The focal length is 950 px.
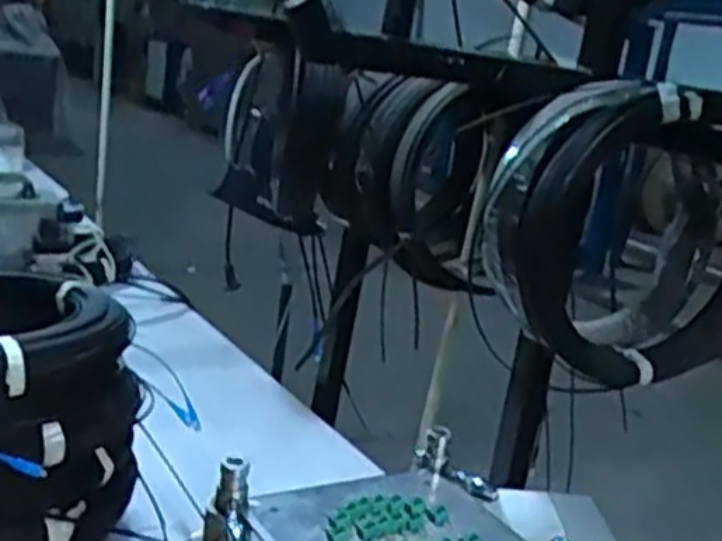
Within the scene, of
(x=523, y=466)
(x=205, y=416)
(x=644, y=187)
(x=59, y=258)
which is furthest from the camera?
(x=59, y=258)

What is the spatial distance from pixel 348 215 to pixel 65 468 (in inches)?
24.44

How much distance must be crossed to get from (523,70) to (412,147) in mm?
205

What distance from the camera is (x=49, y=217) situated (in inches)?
74.52

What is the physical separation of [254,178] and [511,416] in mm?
846

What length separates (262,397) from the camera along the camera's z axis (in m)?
1.600

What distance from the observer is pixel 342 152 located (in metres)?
1.259

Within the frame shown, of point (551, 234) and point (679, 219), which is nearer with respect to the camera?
point (551, 234)

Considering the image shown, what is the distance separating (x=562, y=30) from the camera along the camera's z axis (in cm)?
113.2

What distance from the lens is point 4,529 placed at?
2.998ft

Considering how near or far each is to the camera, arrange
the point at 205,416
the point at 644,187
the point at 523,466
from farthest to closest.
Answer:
the point at 205,416 → the point at 523,466 → the point at 644,187

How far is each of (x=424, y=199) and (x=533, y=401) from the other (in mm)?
379

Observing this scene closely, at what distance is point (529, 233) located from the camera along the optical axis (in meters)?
0.981

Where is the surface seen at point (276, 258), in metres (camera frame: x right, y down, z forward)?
(-0.260, -0.037, 2.935)

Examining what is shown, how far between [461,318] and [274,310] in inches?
58.25

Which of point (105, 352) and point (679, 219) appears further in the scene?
point (679, 219)

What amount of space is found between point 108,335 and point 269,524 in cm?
40.3

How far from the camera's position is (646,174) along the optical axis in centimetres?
108.5

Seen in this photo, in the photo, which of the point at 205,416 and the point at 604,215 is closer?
the point at 604,215

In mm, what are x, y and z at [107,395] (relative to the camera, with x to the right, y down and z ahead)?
(-270, 134, 1004)

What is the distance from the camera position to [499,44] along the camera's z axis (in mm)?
1332

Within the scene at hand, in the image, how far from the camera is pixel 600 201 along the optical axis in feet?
3.527

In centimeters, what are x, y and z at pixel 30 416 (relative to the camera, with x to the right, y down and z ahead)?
(-32.4, 14.4, 92.0)
